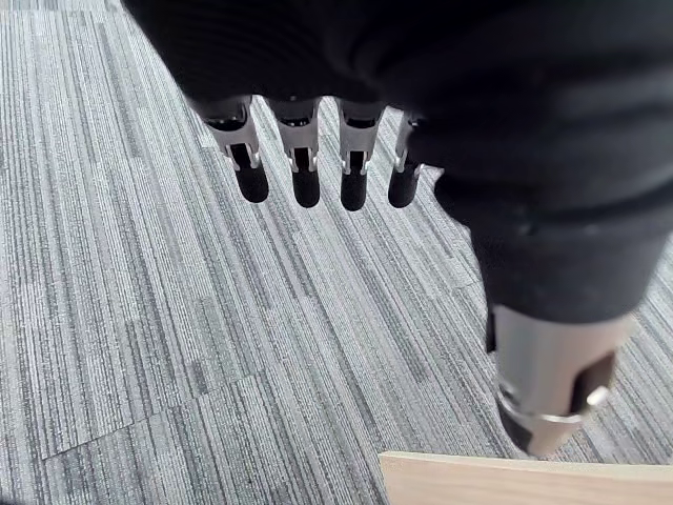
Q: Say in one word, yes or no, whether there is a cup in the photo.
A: No
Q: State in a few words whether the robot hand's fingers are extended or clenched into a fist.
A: Extended
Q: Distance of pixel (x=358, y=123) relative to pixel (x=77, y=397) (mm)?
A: 510 millimetres
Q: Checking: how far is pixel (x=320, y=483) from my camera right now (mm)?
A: 449 millimetres
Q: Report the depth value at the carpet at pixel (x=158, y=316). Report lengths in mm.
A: 488 millimetres
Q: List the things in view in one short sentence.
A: A black and silver robotic hand, a striped grey carpet and the edge of a light wooden surface are in view.
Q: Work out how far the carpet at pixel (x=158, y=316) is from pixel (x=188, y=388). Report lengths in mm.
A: 120 millimetres
